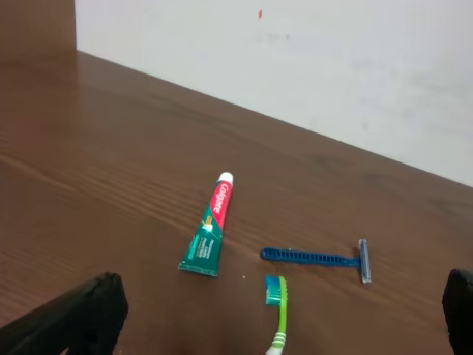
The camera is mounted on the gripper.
**Question:** find the forward offset of the blue ribbed handle from the fingertips along the gripper's pointing direction
**Answer:** 0.193m.

**Question:** The blue ribbed handle on the left side of the tool?
**Answer:** No.

**Question:** what's the side-to-side gap from the fingers to the toothpaste tube
**Answer:** Left 0.068m.

**Question:** How far forward is the toothpaste tube, measured from the fingertips along where the gripper points?
**Answer:** 0.159m.

